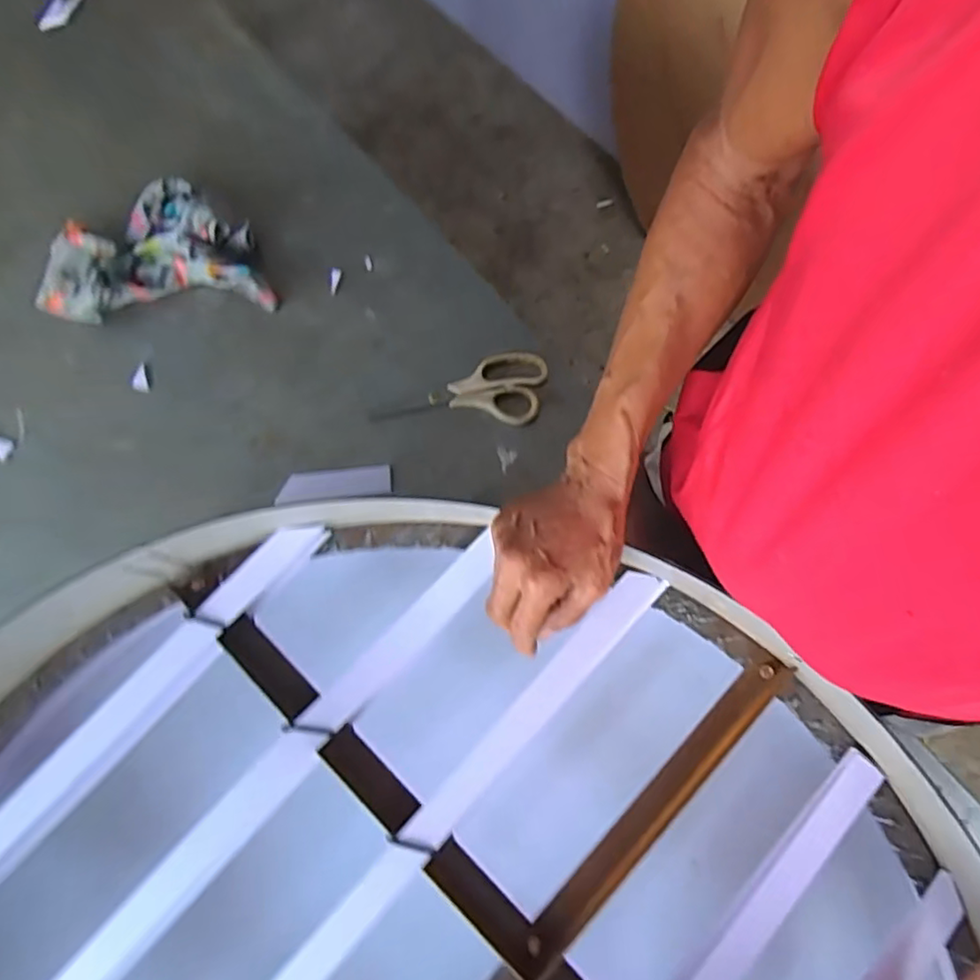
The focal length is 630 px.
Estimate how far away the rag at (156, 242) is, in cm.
68.7
